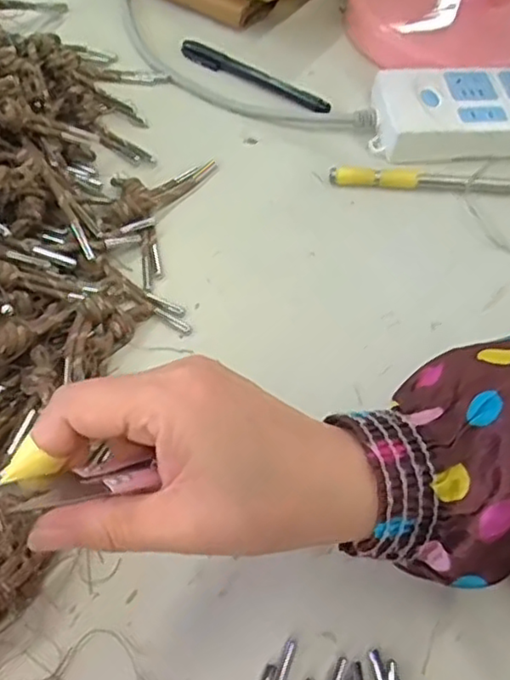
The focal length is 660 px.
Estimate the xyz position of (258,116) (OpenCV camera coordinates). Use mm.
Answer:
(3, -167, 498)

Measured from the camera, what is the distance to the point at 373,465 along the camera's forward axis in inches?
9.43

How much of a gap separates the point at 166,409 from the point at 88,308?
162mm

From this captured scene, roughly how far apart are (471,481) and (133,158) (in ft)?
1.09

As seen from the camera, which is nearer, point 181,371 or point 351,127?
point 181,371

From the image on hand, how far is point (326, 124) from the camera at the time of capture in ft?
1.61

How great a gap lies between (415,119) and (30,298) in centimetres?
28.8

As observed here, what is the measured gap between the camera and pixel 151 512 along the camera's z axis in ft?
0.74

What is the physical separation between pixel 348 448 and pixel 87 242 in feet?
0.74

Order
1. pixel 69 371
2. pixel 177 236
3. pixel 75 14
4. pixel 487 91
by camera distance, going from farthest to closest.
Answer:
pixel 75 14
pixel 487 91
pixel 177 236
pixel 69 371

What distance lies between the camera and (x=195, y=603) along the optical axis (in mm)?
307

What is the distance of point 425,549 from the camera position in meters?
0.25

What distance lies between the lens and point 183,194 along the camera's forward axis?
1.471 feet

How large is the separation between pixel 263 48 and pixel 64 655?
0.48m

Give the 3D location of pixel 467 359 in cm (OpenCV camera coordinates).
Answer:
(8.9, 0.8, 27.4)

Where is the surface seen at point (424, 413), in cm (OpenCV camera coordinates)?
(6.8, 2.9, 26.2)

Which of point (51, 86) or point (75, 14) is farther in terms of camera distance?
point (75, 14)

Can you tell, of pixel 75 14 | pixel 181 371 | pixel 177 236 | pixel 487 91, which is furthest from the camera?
pixel 75 14

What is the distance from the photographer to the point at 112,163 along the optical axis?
466mm

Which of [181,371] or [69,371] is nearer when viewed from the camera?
[181,371]

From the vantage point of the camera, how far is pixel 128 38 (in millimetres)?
554

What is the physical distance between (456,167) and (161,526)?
34.9 cm

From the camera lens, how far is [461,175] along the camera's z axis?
46.3cm
